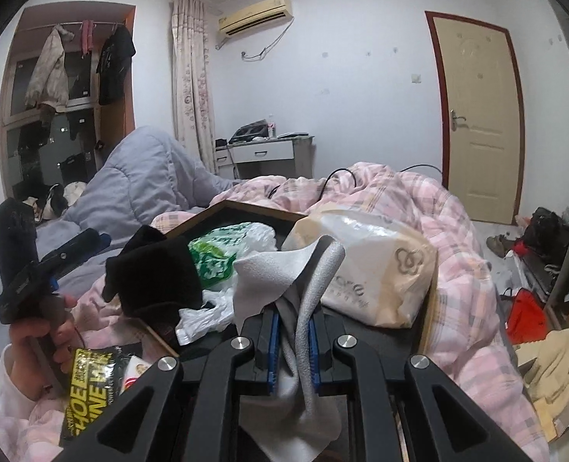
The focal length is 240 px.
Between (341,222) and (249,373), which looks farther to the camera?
(341,222)

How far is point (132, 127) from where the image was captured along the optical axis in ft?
4.762

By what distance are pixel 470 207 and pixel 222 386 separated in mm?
2446

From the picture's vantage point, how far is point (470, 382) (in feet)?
0.495

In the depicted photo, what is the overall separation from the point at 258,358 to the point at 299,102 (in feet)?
7.758

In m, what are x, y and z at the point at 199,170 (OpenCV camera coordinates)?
(-0.315, -0.228, 0.830)

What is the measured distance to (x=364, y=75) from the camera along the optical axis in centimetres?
171.6

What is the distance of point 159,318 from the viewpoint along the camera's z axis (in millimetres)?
165

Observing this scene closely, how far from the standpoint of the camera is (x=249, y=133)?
2141 millimetres

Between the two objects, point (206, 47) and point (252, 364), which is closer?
point (252, 364)

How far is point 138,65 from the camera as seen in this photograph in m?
1.303

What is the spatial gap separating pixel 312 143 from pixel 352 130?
0.411 m

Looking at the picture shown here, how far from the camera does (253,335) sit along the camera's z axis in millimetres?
82

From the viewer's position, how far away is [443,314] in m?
0.186

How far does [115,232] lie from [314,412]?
533mm

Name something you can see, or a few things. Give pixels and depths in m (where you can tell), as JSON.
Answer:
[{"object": "plastic bag", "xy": [219, 252], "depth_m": 0.222}, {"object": "red bag", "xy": [524, 314]}, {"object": "yellow-black packet", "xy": [88, 387]}, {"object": "box", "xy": [230, 208], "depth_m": 0.372}, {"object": "grey cloth", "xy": [269, 283], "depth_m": 0.107}, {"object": "beige tissue pack", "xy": [373, 271], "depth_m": 0.182}]

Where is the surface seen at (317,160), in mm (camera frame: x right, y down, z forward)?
(315, -681, 2213)

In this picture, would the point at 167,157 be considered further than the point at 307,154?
No
